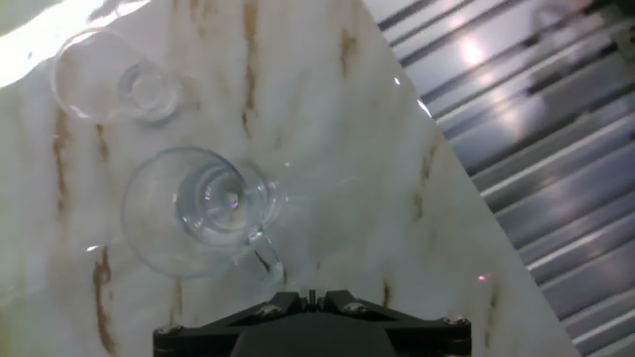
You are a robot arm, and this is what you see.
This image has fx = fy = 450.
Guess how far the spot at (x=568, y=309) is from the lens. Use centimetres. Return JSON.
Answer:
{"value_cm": 41.1}
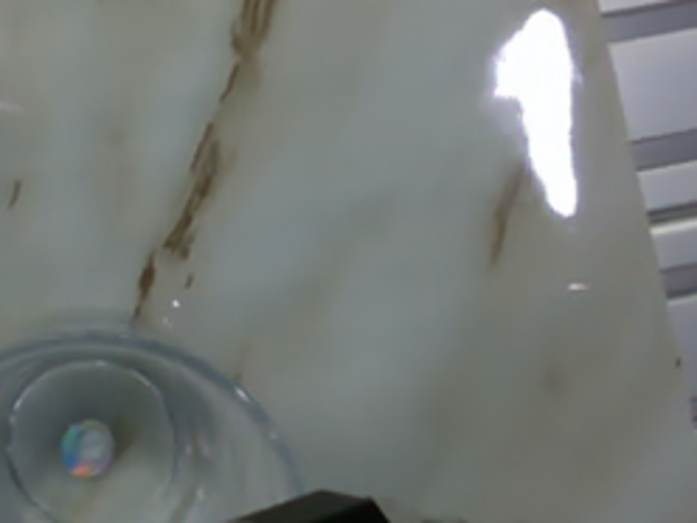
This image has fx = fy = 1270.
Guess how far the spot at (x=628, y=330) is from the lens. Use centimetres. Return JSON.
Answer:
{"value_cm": 40.5}
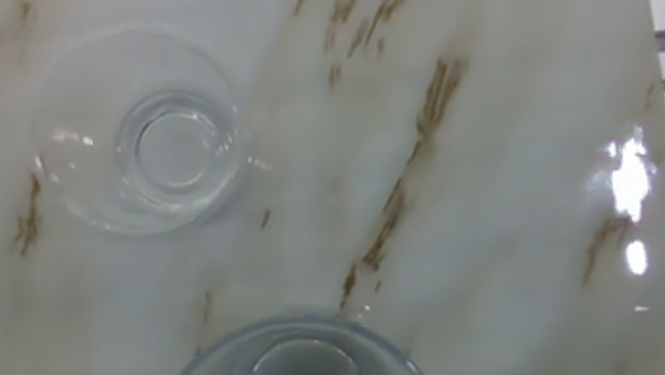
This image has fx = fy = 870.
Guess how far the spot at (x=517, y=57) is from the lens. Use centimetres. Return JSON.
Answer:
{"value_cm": 39.3}
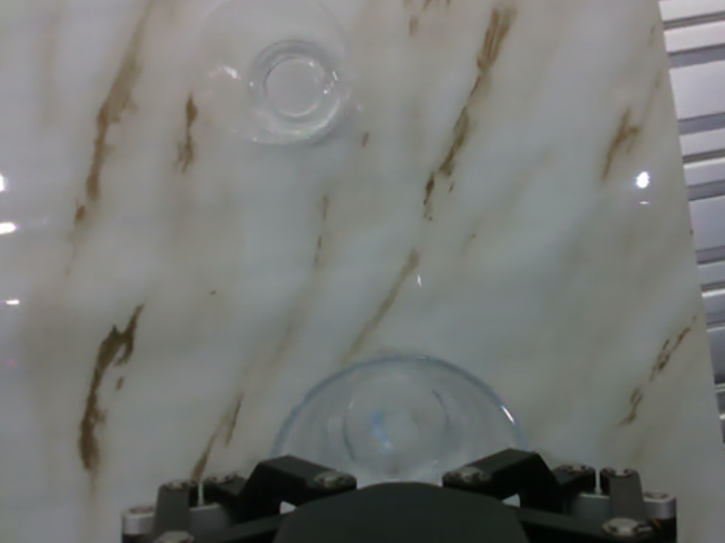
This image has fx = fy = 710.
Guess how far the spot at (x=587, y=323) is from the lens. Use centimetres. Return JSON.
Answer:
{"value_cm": 42.6}
